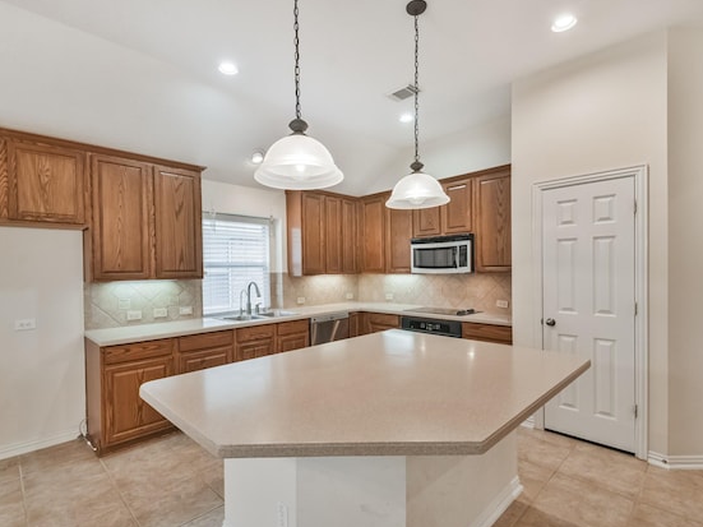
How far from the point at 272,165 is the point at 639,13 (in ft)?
8.54

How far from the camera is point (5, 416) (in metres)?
2.78

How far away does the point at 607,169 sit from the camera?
2.74 metres

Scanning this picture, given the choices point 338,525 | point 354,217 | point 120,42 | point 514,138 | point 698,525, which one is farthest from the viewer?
point 354,217

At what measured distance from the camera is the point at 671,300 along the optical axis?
8.35ft

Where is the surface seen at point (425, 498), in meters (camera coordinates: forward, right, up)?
(1.50, 0.31, -0.97)

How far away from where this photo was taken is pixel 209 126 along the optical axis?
11.3ft

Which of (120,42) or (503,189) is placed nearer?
(120,42)

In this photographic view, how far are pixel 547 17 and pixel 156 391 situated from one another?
3.10 meters

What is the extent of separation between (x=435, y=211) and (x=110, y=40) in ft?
11.1

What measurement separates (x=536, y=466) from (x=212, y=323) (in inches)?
116

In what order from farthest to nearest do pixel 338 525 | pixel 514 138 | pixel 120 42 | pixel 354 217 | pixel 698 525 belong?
pixel 354 217
pixel 514 138
pixel 120 42
pixel 698 525
pixel 338 525

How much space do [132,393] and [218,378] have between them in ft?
5.89

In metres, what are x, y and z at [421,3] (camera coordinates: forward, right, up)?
(2.14, 0.41, 1.54)

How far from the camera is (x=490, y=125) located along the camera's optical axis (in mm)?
4056

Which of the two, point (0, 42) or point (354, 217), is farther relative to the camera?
point (354, 217)

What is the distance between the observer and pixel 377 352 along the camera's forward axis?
7.01 ft

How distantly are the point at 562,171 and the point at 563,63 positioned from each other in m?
0.86

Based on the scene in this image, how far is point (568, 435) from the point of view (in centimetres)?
299

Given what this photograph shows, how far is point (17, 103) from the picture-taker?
2564mm

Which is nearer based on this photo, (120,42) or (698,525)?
(698,525)

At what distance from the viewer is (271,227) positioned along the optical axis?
15.6 feet

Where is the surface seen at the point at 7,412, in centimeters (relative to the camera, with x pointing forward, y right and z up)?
(279, -273, -118)
